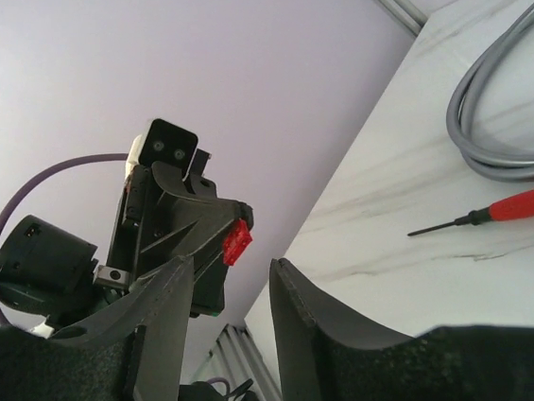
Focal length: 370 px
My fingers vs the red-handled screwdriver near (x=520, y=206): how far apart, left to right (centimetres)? right by 26.1 cm
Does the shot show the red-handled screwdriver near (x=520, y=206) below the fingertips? no
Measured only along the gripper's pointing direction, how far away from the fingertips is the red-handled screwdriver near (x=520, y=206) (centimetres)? 14.1 cm
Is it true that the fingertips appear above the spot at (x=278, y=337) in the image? yes
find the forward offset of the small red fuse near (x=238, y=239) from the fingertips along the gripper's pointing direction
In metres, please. 0.014 m
